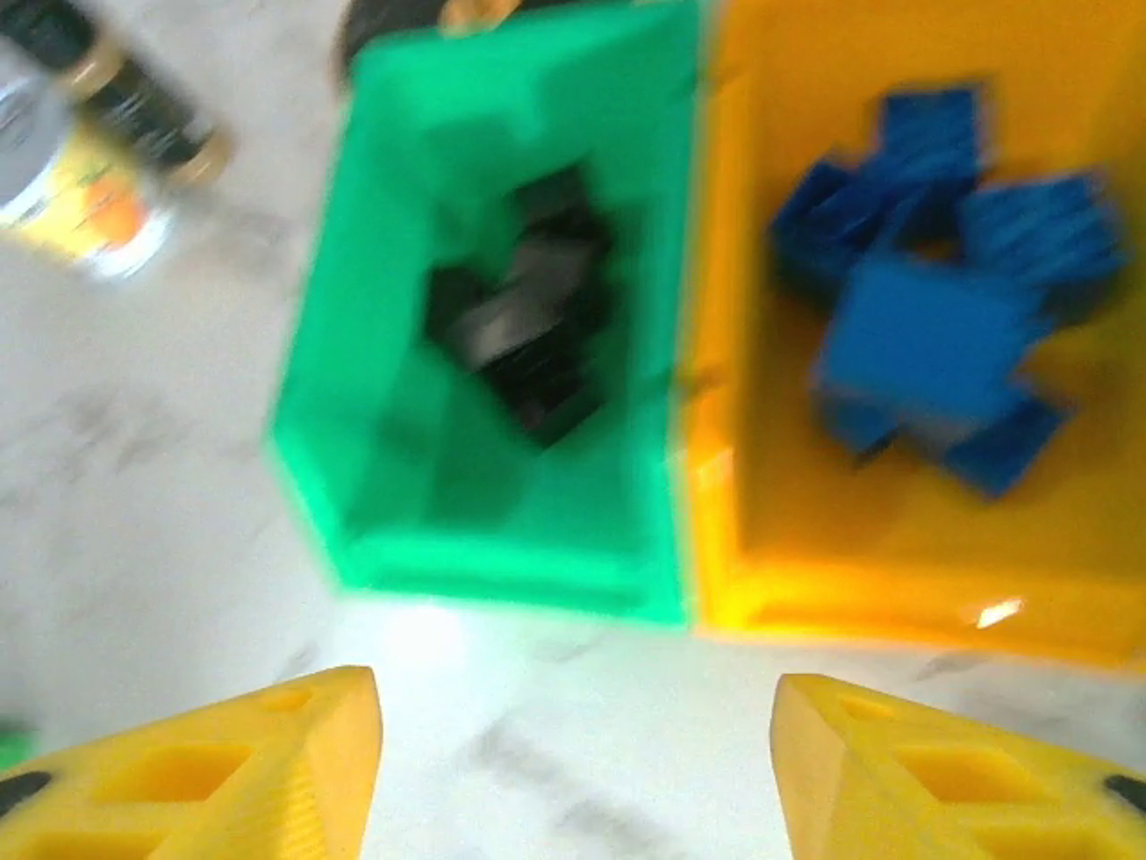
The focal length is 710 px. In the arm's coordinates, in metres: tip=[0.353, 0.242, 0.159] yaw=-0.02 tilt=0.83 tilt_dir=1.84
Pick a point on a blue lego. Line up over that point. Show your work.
Blue lego: pixel (1044, 233)
Where the gripper would land: (716, 702)
Gap right in the image ≈ 0.102 m
Gap up in the image ≈ 0.118 m
Image right, in the arm's axes = (cos(yaw), sin(yaw)) = (cos(-0.02), sin(-0.02)) = (1.000, -0.020)
Image up, in the arm's axes = (-sin(yaw), cos(yaw)) = (0.020, 1.000)
Move = gap right × image right + gap up × image up = 0.102 × (1.000, -0.020) + 0.118 × (0.020, 1.000) = (0.104, 0.116) m
New position = tip + move = (0.353, 0.242) + (0.104, 0.116) = (0.457, 0.358) m
Length of the move = √(0.104² + 0.116²) = 0.156 m
Lined up before moving (within 0.02 m)? 0.156 ≥ 0.02, so no
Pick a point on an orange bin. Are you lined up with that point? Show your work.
Orange bin: pixel (797, 511)
Where the gripper would land: (716, 702)
Gap right in the image ≈ 0.030 m
Gap up in the image ≈ 0.058 m
Image right, in the arm's axes = (cos(yaw), sin(yaw)) = (cos(-0.02), sin(-0.02)) = (1.000, -0.020)
Image up, in the arm's axes = (-sin(yaw), cos(yaw)) = (0.020, 1.000)
Move = gap right × image right + gap up × image up = 0.030 × (1.000, -0.020) + 0.058 × (0.020, 1.000) = (0.031, 0.057) m
New position = tip + move = (0.353, 0.242) + (0.031, 0.057) = (0.384, 0.299) m
Length of the move = √(0.031² + 0.057²) = 0.065 m
Lined up (within 0.02 m)? 0.065 ≥ 0.02, so no
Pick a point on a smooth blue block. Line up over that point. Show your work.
Smooth blue block: pixel (928, 339)
Where the gripper would land: (716, 702)
Gap right in the image ≈ 0.064 m
Gap up in the image ≈ 0.081 m
Image right, in the arm's axes = (cos(yaw), sin(yaw)) = (cos(-0.02), sin(-0.02)) = (1.000, -0.020)
Image up, in the arm's axes = (-sin(yaw), cos(yaw)) = (0.020, 1.000)
Move = gap right × image right + gap up × image up = 0.064 × (1.000, -0.020) + 0.081 × (0.020, 1.000) = (0.066, 0.080) m
New position = tip + move = (0.353, 0.242) + (0.066, 0.080) = (0.419, 0.322) m
Length of the move = √(0.066² + 0.080²) = 0.104 m
Lined up before moving (within 0.02 m)? 0.104 ≥ 0.02, so no
